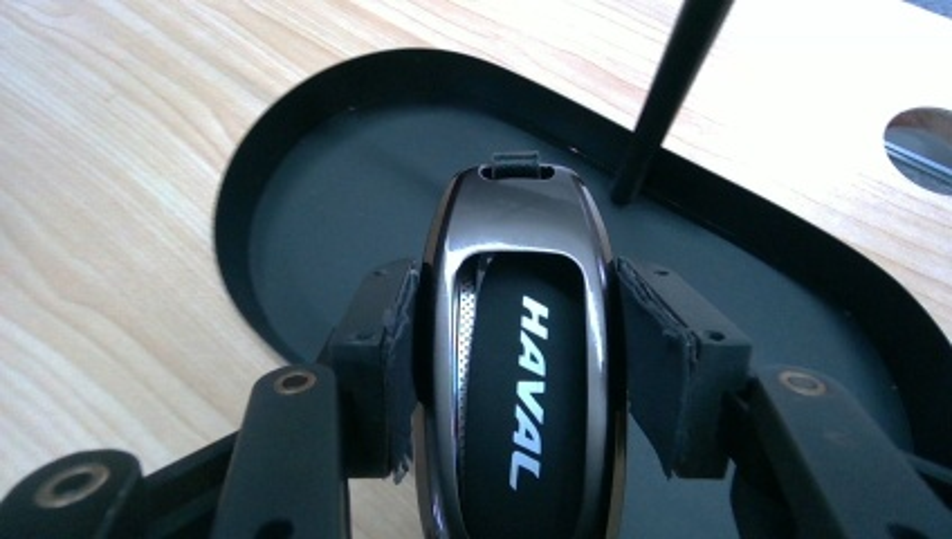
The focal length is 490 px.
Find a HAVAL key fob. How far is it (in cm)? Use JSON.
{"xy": [519, 385], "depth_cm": 8.7}
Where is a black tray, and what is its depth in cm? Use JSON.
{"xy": [351, 153], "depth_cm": 24.1}
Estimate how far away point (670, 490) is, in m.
0.18
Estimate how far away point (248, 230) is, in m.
0.23
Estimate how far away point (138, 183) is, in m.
0.24
